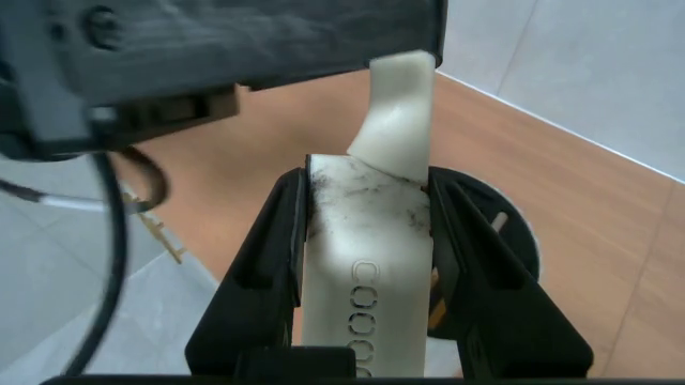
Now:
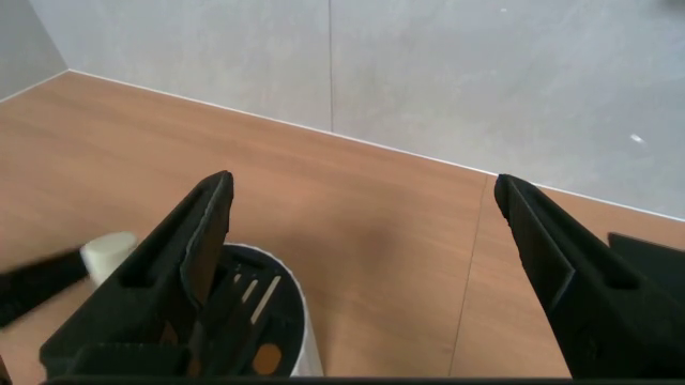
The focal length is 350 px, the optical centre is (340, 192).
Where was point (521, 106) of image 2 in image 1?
out of view
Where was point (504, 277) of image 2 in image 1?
[684, 297]
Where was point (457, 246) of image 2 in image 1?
[627, 248]
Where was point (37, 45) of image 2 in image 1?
out of view
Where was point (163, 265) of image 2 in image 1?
on the gripper
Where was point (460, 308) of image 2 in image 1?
[624, 311]
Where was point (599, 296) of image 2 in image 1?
on the gripper
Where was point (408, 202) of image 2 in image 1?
[573, 188]
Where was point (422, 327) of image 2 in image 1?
[577, 316]
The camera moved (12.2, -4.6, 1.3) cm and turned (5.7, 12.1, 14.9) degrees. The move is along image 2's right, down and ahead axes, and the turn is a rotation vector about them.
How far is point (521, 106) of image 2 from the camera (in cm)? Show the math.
Same point in image 1: out of view, so can't triangulate
Estimated depth ≈ 50.9 cm
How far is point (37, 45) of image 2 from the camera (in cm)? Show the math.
Same point in image 1: out of view, so can't triangulate
Estimated depth ≈ 84.1 cm
